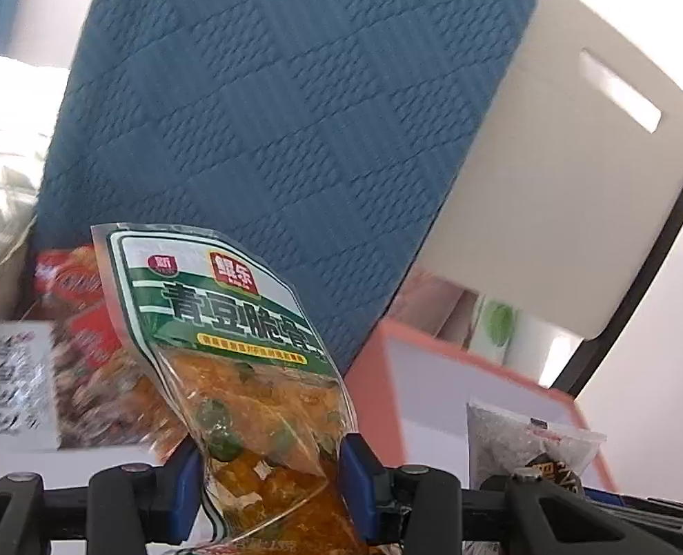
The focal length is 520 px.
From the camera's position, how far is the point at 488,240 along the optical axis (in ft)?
1.858

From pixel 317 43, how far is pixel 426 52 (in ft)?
0.307

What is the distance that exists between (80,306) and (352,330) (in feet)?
0.873

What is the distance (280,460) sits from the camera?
129 mm

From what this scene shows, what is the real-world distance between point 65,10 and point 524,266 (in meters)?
2.284

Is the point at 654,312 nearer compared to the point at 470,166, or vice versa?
the point at 470,166

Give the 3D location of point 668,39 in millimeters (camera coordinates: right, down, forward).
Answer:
(711, -522, 870)

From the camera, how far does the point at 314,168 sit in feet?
1.501

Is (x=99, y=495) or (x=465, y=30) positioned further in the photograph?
(x=465, y=30)

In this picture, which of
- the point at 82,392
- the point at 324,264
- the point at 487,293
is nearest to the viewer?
the point at 82,392

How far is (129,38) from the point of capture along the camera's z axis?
386 millimetres

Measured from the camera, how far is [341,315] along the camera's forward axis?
51.5 cm

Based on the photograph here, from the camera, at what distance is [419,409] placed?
524 millimetres

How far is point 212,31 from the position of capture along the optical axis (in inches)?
15.39

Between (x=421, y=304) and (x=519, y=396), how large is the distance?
0.625m

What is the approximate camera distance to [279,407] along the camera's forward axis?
0.138 metres

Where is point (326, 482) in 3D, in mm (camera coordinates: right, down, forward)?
(-3, 54, 131)

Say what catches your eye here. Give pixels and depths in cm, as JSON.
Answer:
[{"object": "green snack bag", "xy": [236, 388], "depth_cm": 13.5}]
